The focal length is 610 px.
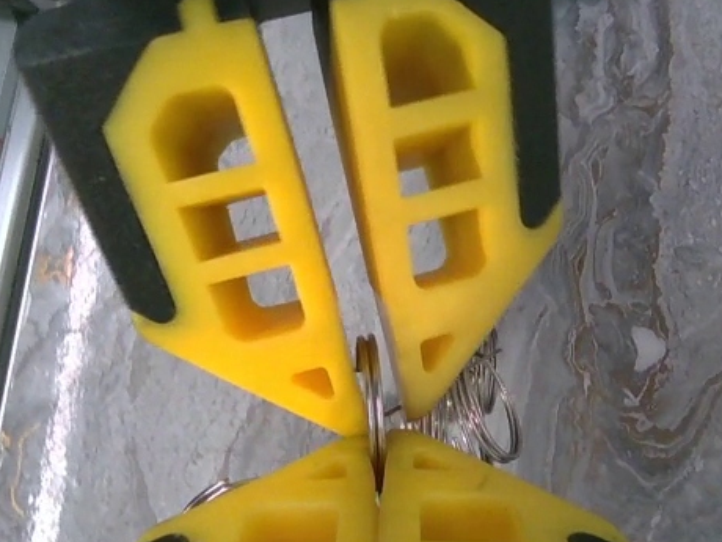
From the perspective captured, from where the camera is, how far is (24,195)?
28.4 centimetres

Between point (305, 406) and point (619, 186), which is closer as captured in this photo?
point (305, 406)

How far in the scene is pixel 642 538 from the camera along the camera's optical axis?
0.277 metres

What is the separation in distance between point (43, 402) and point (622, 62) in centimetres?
34.1

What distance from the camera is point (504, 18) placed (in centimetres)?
6.9

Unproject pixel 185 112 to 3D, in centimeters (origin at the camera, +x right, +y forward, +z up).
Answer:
(-2.1, 7.2, 1.9)

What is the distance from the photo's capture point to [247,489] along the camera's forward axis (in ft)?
0.250

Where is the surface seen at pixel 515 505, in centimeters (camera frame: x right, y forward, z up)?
(1.7, 7.0, -2.6)

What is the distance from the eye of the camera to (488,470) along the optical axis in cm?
7.9

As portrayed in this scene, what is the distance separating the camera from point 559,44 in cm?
33.8

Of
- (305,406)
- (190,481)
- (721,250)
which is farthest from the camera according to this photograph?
(721,250)

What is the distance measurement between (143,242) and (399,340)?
0.116 feet

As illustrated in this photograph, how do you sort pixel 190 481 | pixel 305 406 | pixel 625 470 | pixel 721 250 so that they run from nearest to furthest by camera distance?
pixel 305 406
pixel 190 481
pixel 625 470
pixel 721 250

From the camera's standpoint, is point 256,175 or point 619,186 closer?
point 256,175

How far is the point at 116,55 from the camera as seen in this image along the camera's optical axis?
6.5cm

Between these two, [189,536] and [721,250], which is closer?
[189,536]

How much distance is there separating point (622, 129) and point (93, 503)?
314 millimetres

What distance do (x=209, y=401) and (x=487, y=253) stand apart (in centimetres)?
21.4

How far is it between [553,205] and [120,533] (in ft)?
0.792

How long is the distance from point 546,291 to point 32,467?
0.789 ft

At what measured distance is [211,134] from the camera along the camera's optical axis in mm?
82

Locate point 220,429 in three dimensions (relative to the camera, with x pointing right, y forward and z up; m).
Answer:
(-0.060, 0.268, -0.068)

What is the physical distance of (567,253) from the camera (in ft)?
1.007
